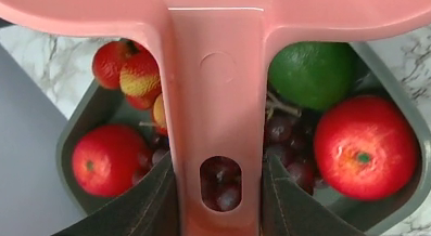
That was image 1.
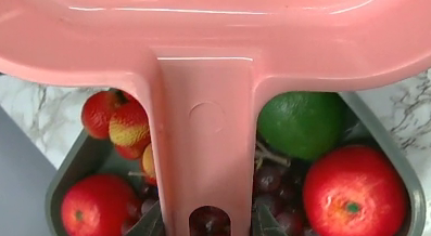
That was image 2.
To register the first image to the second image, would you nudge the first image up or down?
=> down
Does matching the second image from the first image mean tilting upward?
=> yes
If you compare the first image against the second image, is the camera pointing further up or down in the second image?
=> up
